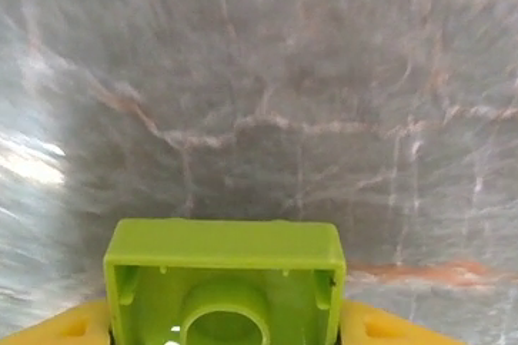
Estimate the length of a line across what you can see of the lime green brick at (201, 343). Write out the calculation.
True span ≈ 3.1 cm
Edges: (116, 343), (333, 343)
Span in the image = 333 − 116 = 217 px
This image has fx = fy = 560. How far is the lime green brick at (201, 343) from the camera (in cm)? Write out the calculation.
Depth = focal length × true span / span in the image = 560 × 3.1 / 217 = 8.0 cm
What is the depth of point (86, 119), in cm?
9.1
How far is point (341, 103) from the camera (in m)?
0.09
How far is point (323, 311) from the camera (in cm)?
8.2
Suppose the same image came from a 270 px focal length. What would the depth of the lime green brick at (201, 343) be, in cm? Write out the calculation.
Depth = focal length × true span / span in the image = 270 × 3.1 / 217 = 3.9 cm
